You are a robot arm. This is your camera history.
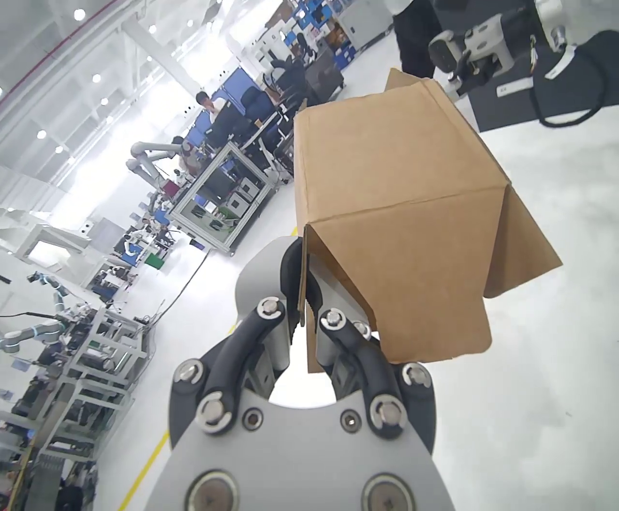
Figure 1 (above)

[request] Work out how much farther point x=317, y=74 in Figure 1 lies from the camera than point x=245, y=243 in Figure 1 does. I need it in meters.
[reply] ~0.8 metres.
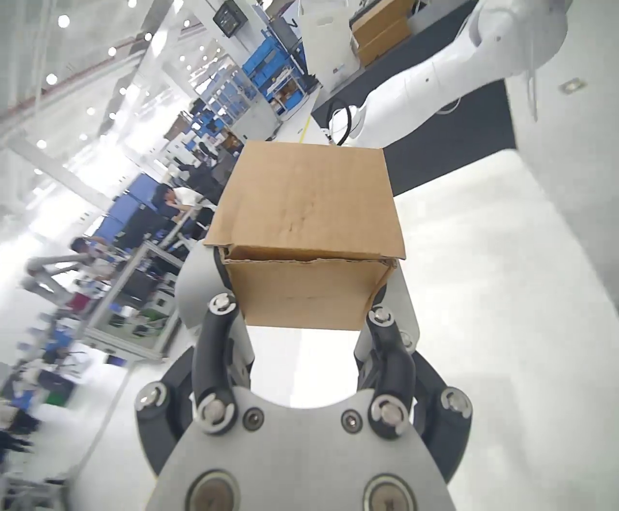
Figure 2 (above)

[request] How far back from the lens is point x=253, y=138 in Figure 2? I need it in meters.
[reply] ~6.2 metres.
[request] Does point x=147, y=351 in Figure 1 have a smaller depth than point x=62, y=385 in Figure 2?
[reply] Yes.
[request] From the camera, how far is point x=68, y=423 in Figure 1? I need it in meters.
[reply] ~3.0 metres.
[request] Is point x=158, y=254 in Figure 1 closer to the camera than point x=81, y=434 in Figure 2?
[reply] No.
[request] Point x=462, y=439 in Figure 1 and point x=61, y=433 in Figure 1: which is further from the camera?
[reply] Point x=61, y=433 in Figure 1.
